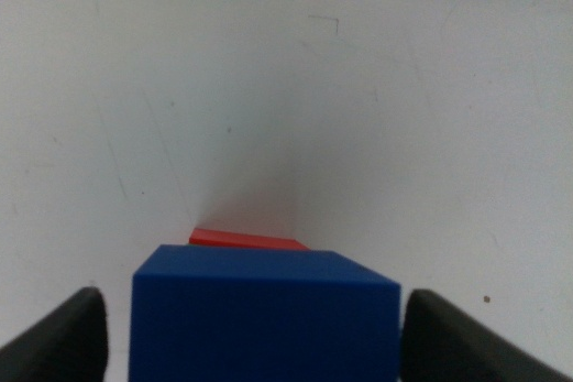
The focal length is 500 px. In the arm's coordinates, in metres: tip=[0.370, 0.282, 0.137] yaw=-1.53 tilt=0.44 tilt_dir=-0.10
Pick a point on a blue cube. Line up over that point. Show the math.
Blue cube: at (261, 323)
Going straight down, the gripper lands at: (239, 323)
Error right in the image ≈ 0.006 m
Error up in the image ≈ 0.000 m
Image right, in the arm's axes = (cos(yaw), sin(yaw)) = (cos(-1.53), sin(-1.53)) = (0.041, -0.999)
Image up, in the arm's axes = (-sin(yaw), cos(yaw)) = (0.999, 0.041)
Move = error right · image right + error up · image up = 0.006 · (0.041, -0.999) + 0.000 · (0.999, 0.041) = (0.000, -0.006) m
Goal = tip + move = (0.370, 0.282) + (0.000, -0.006) = (0.370, 0.276) m
Length of the move = √(0.000² + (-0.006)²) = 0.006 m
Lined up to begin with (within 0.02 m)? 0.006 < 0.02, so yes
